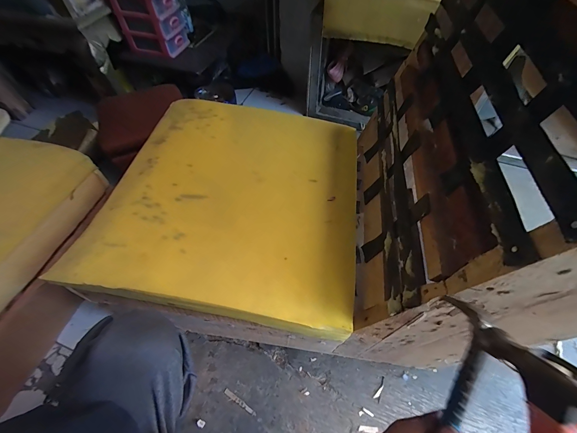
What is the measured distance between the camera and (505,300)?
0.842ft

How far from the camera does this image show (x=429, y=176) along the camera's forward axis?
357 mm

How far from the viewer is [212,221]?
1.588ft

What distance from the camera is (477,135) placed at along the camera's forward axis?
292 millimetres

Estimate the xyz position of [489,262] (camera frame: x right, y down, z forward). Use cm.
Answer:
(18.0, 4.1, 23.7)

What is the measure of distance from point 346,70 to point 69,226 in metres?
1.07

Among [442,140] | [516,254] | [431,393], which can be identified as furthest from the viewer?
[431,393]

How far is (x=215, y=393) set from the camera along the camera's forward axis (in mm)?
584

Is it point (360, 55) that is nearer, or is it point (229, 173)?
point (229, 173)

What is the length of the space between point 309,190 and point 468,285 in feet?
1.14

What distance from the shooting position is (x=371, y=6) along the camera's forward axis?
2.403ft

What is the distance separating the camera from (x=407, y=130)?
45.8 cm

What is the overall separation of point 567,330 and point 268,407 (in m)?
0.53

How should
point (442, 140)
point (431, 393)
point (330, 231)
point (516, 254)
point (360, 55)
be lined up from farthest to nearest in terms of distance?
point (360, 55)
point (431, 393)
point (330, 231)
point (442, 140)
point (516, 254)

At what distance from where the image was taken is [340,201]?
21.51 inches

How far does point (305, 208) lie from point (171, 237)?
0.25 metres

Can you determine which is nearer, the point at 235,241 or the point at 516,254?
the point at 516,254

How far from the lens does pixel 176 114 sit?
2.097 feet

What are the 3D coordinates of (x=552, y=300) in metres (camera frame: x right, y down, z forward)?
(0.238, 0.076, 0.239)

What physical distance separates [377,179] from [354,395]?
47.3 centimetres

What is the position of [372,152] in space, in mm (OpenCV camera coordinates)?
(184, -139, 579)

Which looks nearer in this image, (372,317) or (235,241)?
(372,317)

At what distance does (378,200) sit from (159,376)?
42.7cm
